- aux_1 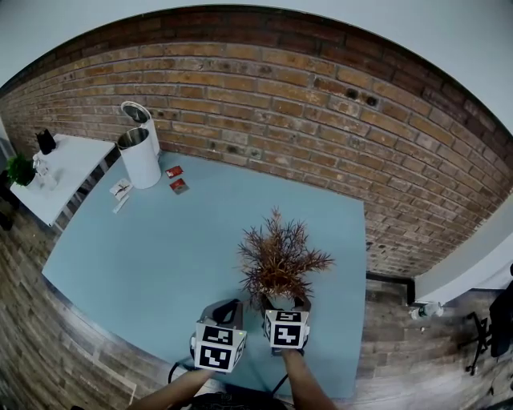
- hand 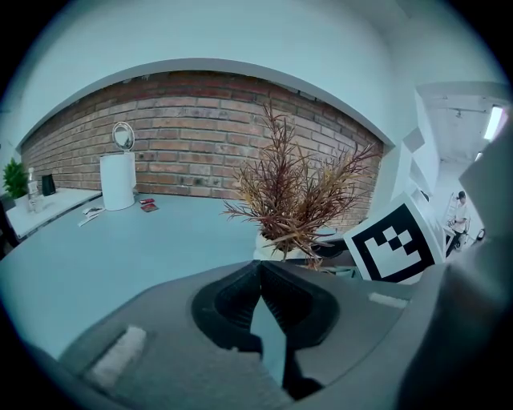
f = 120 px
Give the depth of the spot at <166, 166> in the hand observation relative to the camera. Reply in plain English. I'd say 0.520 m.
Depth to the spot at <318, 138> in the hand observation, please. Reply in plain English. Its depth is about 0.633 m.
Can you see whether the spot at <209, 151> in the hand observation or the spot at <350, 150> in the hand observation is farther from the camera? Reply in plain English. That would be the spot at <350, 150> in the hand observation.
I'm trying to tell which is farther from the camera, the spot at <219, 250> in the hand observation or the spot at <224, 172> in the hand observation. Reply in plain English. It's the spot at <224, 172> in the hand observation.
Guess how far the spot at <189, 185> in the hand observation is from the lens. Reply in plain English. 0.577 m, roughly.
